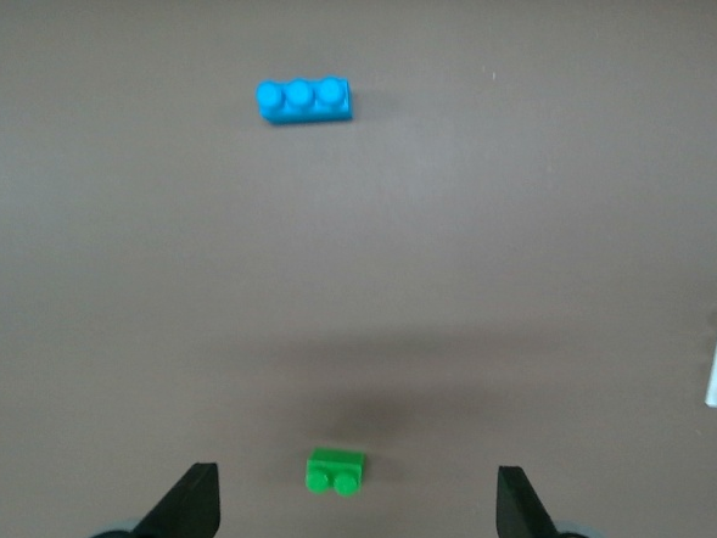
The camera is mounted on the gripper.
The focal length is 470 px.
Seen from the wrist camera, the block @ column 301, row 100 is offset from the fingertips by 0.081 metres to the left.
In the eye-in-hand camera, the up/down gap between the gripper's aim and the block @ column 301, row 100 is 0.235 metres up.
